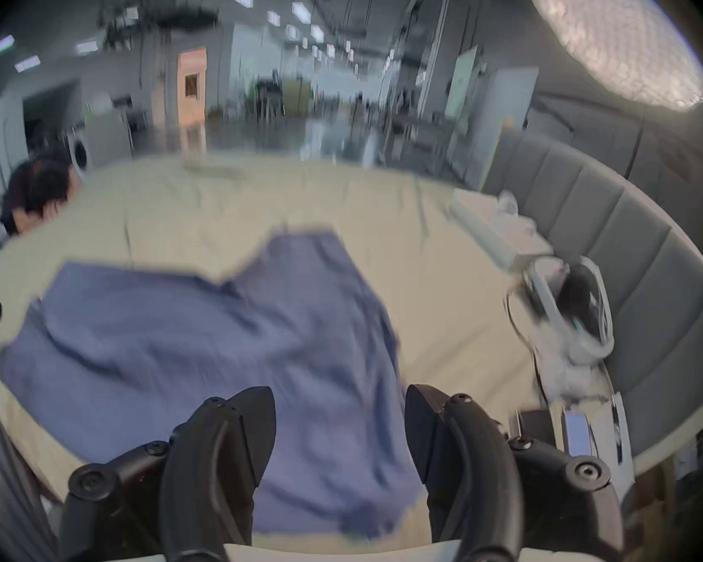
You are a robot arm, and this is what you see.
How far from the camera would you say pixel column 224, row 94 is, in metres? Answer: approximately 4.603m
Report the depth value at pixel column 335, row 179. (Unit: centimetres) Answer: approximately 72.0cm
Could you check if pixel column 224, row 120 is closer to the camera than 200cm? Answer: no
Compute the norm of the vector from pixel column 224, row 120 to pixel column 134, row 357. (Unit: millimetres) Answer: approximately 7152mm
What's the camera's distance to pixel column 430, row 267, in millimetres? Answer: approximately 449mm
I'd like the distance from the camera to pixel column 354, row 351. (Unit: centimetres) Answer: approximately 28.0cm
